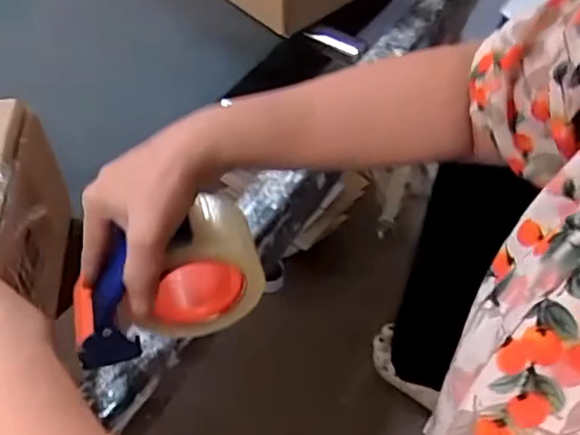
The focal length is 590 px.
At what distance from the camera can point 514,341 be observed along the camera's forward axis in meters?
0.233

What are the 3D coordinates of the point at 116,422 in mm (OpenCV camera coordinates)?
(-150, 177, 508)

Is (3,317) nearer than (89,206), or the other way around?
(3,317)

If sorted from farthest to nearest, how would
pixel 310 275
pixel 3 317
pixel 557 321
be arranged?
1. pixel 310 275
2. pixel 3 317
3. pixel 557 321

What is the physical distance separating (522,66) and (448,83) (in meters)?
0.056

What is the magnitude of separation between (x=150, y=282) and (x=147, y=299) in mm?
15

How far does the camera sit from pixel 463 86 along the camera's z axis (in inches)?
14.85

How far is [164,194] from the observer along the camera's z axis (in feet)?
1.215

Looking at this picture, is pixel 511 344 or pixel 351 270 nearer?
pixel 511 344

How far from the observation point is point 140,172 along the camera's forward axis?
0.373 meters

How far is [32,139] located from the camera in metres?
0.502

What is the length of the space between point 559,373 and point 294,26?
0.693 metres

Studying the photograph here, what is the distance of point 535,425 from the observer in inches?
8.91

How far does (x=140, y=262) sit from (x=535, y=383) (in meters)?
0.248

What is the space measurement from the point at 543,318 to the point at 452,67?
20.1 centimetres

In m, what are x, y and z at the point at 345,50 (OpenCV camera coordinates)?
(0.077, -0.230, 0.811)

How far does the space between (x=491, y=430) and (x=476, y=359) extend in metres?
0.042

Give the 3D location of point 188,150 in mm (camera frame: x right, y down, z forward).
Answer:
(-64, -42, 370)

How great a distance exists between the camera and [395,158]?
0.398 metres

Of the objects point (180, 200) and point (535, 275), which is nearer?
point (535, 275)

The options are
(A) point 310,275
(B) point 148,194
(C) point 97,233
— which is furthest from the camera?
(A) point 310,275

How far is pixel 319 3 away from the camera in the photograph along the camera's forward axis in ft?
2.657

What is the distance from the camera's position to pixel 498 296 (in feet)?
0.942
